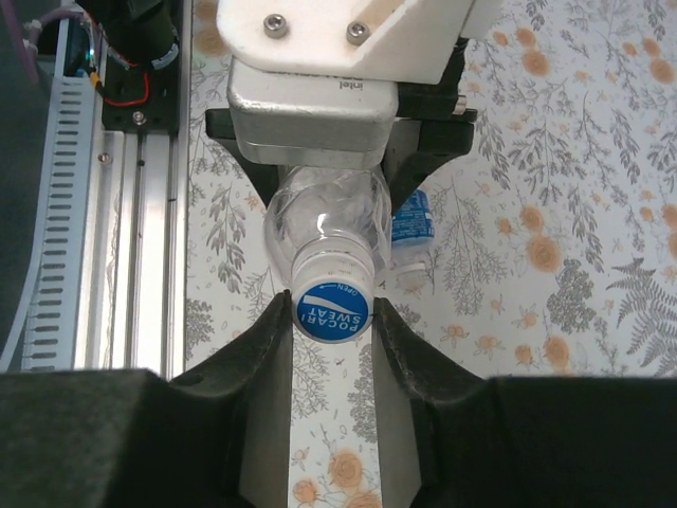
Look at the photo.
**So how far away from us is the bottle cap at 330,310 in this picture?
[A] 0.136 m
[B] 0.084 m**
A

**Who is nearer to the camera, the spot at pixel 381,36 or the spot at pixel 511,183?
[A] the spot at pixel 381,36
[B] the spot at pixel 511,183**
A

**how much farther is the spot at pixel 99,53 compared to the spot at pixel 296,86
[A] 0.188 m
[B] 0.109 m
[C] 0.063 m
[D] 0.324 m**
D

**Estimate depth: the spot at pixel 145,162.
[A] 1.952 m
[B] 0.689 m
[C] 1.160 m
[D] 0.409 m**
D

**Depth check: is the spot at pixel 238,171 in front of the spot at pixel 648,156 from the camera's point of view?
[A] No
[B] Yes**
B

**In the actual world, the spot at pixel 145,162 is how far from the bottle cap at 330,310?
[A] 0.350 m
[B] 0.246 m
[C] 0.122 m
[D] 0.173 m**
A

